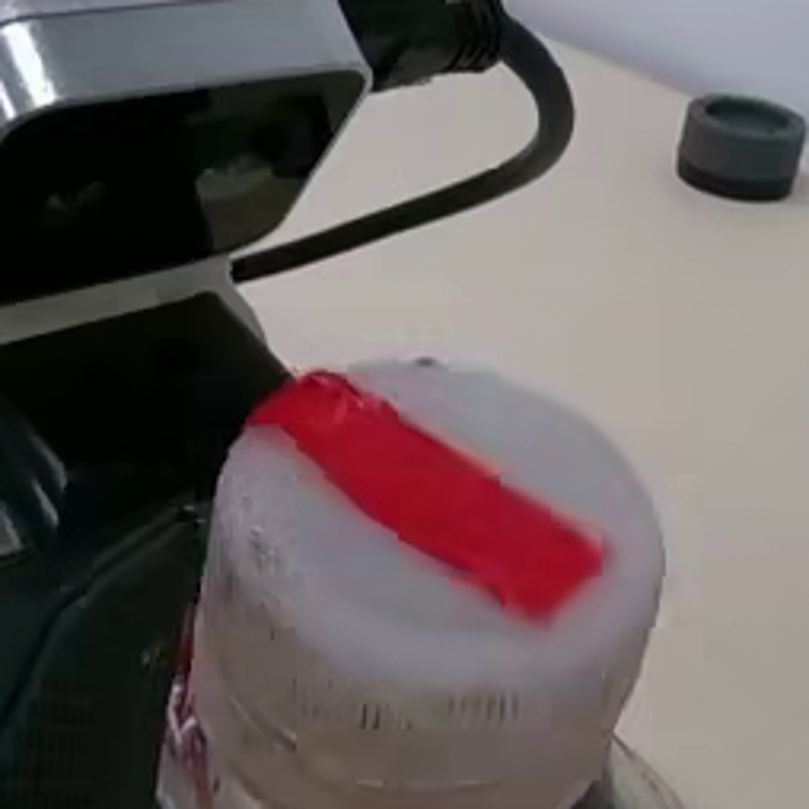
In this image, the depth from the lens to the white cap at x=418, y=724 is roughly 107 millimeters.
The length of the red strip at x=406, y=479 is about 35 millimeters.
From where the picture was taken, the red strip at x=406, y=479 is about 118 millimeters away.
